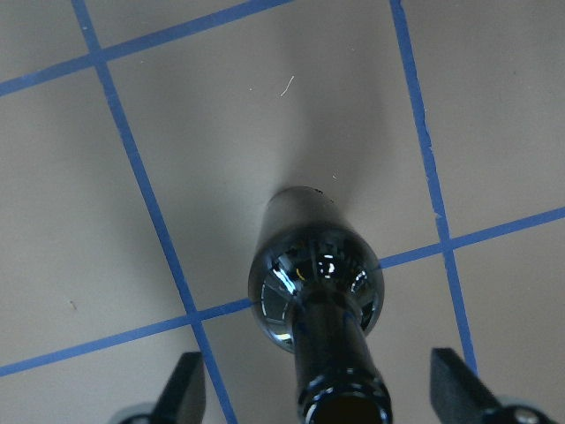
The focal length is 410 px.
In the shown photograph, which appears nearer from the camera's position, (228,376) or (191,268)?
(191,268)

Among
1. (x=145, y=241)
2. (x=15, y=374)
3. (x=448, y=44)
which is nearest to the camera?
(x=448, y=44)

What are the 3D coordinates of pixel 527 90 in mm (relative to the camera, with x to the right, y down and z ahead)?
(201, -100, 340)

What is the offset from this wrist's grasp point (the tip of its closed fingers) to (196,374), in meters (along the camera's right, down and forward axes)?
(-0.041, -0.006, -0.026)

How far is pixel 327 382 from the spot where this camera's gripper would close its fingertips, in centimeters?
3.6

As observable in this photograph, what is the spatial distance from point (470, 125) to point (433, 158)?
4.0cm

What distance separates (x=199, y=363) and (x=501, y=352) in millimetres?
361

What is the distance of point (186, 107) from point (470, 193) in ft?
0.84

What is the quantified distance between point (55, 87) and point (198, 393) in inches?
11.91

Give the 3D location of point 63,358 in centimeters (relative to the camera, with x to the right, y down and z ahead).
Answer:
(-21.6, 14.3, 39.1)

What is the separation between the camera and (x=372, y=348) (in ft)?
1.29

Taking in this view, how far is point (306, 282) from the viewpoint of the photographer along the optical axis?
0.19 m

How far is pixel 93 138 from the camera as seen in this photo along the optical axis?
1.130 feet

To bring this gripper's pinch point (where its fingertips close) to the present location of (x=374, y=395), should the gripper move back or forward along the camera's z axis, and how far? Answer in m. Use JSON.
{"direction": "back", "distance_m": 0.038}

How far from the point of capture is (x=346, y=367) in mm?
128

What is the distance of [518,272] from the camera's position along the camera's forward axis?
0.38 metres

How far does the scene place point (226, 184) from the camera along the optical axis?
0.35 meters

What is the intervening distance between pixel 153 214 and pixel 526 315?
0.36m

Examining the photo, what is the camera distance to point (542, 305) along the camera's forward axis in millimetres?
385

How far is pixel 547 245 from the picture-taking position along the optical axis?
37.1 centimetres

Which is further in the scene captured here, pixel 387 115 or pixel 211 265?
pixel 211 265

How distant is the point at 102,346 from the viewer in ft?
1.27

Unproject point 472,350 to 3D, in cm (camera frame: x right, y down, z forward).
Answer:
(17.9, 13.6, 39.4)

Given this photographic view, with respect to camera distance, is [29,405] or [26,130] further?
[29,405]

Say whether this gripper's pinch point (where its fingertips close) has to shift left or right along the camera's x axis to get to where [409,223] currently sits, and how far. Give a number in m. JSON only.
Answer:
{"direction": "right", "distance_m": 0.098}

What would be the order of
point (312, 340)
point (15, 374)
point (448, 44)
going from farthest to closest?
point (15, 374) → point (448, 44) → point (312, 340)

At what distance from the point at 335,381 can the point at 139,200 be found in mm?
281
